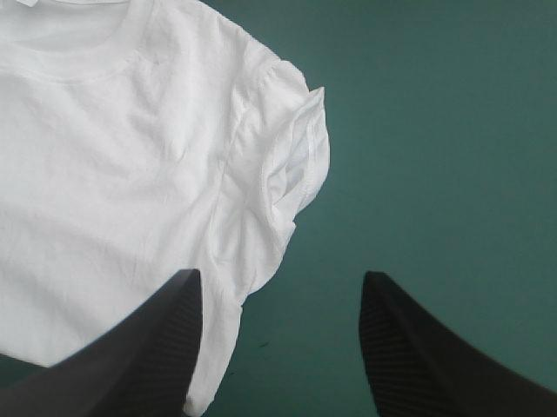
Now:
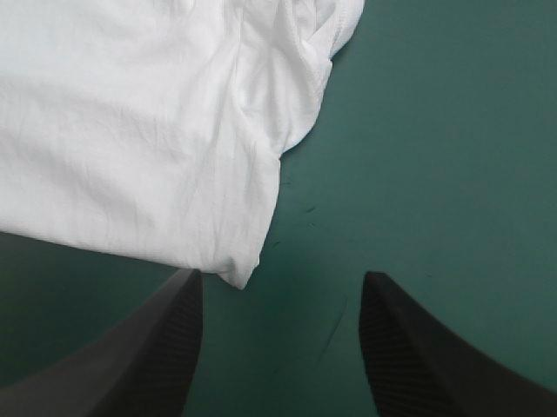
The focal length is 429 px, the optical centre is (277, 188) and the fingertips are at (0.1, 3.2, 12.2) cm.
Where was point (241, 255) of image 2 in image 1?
[198, 395]
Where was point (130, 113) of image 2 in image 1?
[114, 249]
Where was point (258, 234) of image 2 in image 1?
[215, 376]
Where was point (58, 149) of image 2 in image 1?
[43, 276]
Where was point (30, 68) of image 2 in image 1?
[24, 197]
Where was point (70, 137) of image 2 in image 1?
[55, 266]
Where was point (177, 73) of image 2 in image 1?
[161, 214]
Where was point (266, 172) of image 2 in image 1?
[229, 319]
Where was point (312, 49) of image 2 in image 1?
[280, 213]
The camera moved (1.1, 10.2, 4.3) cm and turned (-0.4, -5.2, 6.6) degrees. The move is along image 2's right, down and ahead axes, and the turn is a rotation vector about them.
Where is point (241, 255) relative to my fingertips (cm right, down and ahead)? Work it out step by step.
Same point in image 1: (198, 395)
Lens distortion: small
Corrected for the turn = (198, 395) rotated by (0.4, 5.2, -6.6) degrees = (262, 395)
Shift in y = 395 - 255 = 140 px
Pixels from centre = 395 - 188 = 207 px
Depth = (focal length * move down - pixels from centre * move ahead) / shift = (429 * 10.2 - 207 * 4.3) / 140 = (4375.8 - 890.1) / 140 = 3485.7 / 140 = 24.9 cm
Right of the camera = (x - centre x) * depth / focal length = (241 - 277) * 24.9 / 429 = -2.1 cm
Down from the camera = (y - centre y) * depth / focal length = (255 - 188) * 24.9 / 429 = 3.9 cm
From the fingertips = (right, down, depth) - fingertips = (-2.1, 3.9, 24.9) - (0.1, 3.2, 12.2) = (-2.2, 0.7, 12.7) cm
If I closed now, would that point be between the fingertips? no
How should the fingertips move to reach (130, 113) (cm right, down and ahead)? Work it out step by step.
Same point in image 1: (114, 249)
Lens distortion: small
Corrected for the turn = (114, 249) rotated by (0.4, 5.2, -6.6) degrees = (165, 260)
Shift in y = 260 - 113 = 147 px
Pixels from centre = 260 - 188 = 72 px
Depth = (focal length * move down - pixels from centre * move ahead) / shift = (429 * 10.2 - 72 * 4.3) / 147 = (4375.8 - 309.6) / 147 = 4066.2 / 147 = 27.7 cm
Right of the camera = (x - centre x) * depth / focal length = (130 - 277) * 27.7 / 429 = -9.5 cm
Down from the camera = (y - centre y) * depth / focal length = (113 - 188) * 27.7 / 429 = -4.8 cm
From the fingertips = (right, down, depth) - fingertips = (-9.5, -4.8, 27.7) - (0.1, 3.2, 12.2) = (-9.6, -8.0, 15.5) cm
If I closed now, would that point be between the fingertips? no
